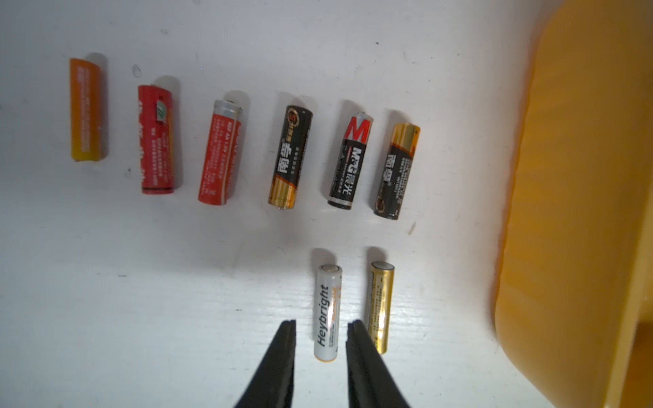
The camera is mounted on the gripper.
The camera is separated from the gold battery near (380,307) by 13 centimetres.
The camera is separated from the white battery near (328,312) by 13 centimetres.
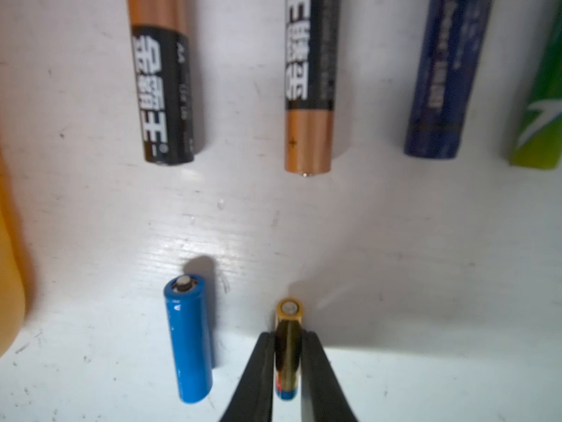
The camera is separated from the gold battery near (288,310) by 9 centimetres.
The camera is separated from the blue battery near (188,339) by 9 centimetres.
